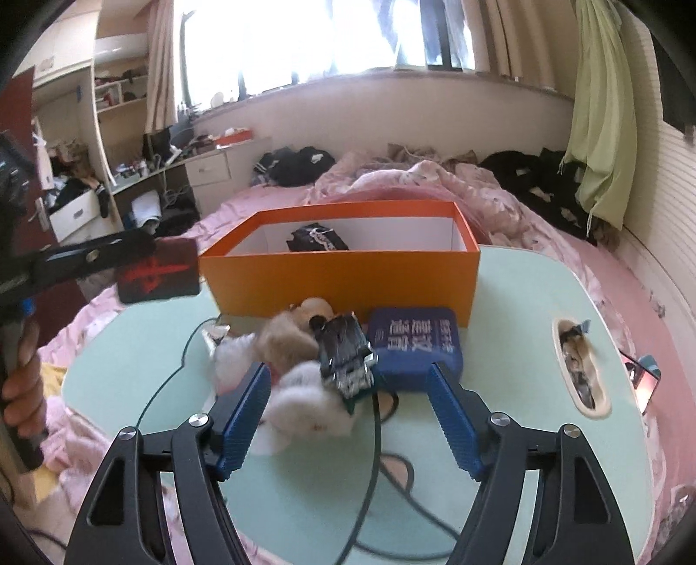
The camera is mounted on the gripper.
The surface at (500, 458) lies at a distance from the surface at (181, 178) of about 2.04 m.
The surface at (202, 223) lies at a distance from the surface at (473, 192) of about 1.06 m.
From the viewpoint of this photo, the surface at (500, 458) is 0.05 m away.
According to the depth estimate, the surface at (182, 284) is 0.14 m from the camera.
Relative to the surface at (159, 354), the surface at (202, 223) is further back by 0.82 m.
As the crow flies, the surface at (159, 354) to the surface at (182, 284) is 0.13 m.
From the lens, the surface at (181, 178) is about 1.47 m away.
